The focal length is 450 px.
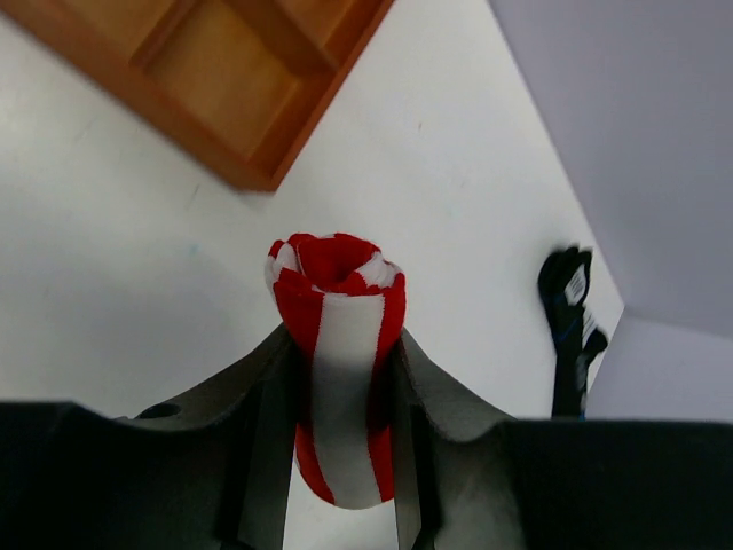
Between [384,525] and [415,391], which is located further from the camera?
[415,391]

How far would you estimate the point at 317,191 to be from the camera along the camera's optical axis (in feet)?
1.09

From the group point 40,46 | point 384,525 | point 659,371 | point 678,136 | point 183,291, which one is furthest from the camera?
point 659,371

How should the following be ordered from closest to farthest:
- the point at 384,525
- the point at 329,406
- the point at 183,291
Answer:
the point at 384,525 → the point at 329,406 → the point at 183,291

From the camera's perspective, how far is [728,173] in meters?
0.45

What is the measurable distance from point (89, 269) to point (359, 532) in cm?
26.7

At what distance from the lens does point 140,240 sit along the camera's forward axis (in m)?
0.26

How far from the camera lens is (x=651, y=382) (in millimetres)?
747

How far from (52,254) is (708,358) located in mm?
879

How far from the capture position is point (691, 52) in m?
0.37

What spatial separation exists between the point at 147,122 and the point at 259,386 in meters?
0.22

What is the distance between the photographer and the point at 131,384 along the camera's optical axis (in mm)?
273

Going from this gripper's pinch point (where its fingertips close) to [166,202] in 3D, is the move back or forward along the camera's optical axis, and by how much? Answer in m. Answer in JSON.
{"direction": "forward", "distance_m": 0.117}

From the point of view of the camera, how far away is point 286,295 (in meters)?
0.12

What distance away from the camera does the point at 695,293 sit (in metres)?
0.67

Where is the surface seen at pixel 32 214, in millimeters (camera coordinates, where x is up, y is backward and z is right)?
(32, -226, -169)

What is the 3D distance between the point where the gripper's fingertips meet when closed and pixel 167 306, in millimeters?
174

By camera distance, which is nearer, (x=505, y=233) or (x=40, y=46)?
(x=40, y=46)

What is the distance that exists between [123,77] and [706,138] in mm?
497

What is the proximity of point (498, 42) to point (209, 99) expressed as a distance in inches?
12.00

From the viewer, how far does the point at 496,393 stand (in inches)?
21.72

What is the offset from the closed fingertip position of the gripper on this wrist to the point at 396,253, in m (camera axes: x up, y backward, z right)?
(0.039, -0.249, 0.034)

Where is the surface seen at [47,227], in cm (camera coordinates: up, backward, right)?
(2.6, -23.1, -16.5)

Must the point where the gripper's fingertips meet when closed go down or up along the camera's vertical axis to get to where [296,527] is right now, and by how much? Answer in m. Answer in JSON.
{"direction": "down", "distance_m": 0.019}

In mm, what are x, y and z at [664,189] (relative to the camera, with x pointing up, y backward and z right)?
(103, -515, 349)

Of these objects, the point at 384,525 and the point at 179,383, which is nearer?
the point at 384,525

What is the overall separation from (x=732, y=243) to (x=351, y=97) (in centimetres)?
50.3
